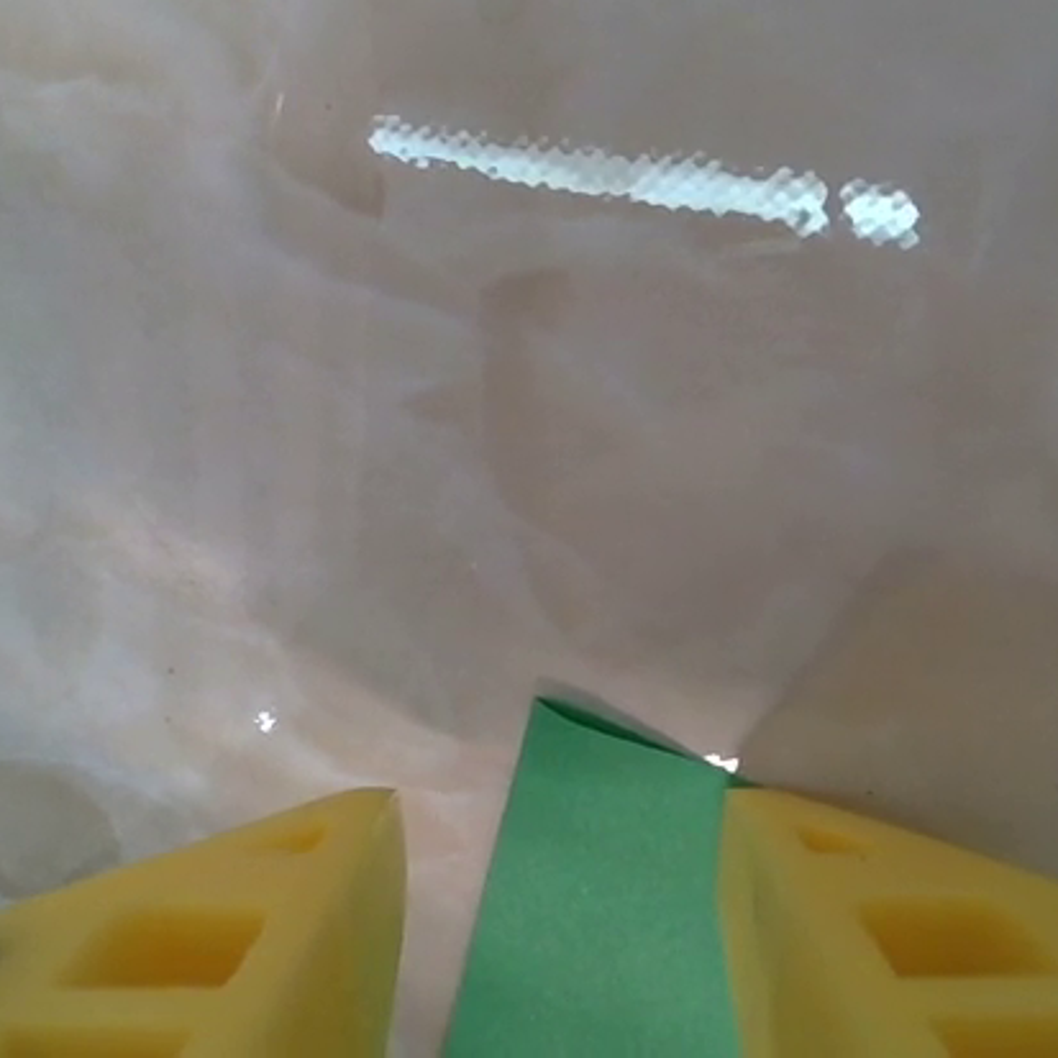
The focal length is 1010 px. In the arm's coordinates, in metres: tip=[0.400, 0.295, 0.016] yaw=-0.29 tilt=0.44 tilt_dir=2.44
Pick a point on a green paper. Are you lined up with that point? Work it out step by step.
Green paper: pixel (595, 956)
Where the gripper would land: (585, 805)
Offset right in the picture ≈ 0.001 m
Offset up in the picture ≈ -0.018 m
Picture right, in the arm's axes = (cos(yaw), sin(yaw)) = (cos(-0.29), sin(-0.29)) = (0.958, -0.286)
Picture up, in the arm's axes = (-sin(yaw), cos(yaw)) = (0.286, 0.958)
Move = offset right × picture right + offset up × picture up = 0.001 × (0.958, -0.286) + (-0.018) × (0.286, 0.958) = (-0.004, -0.018) m
New position = tip + move = (0.400, 0.295) + (-0.004, -0.018) = (0.396, 0.277) m
Length of the move = √((-0.004)² + (-0.018)²) = 0.018 m
Lined up (within 0.02 m)? 0.018 < 0.02, so yes
